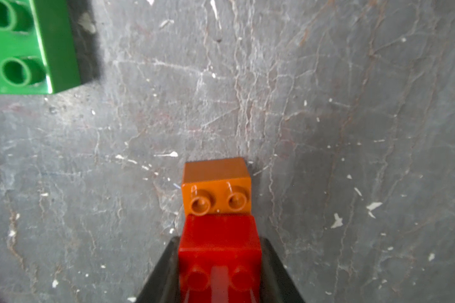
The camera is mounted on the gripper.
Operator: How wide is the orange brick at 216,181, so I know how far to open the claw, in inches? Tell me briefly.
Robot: roughly 1.2 inches
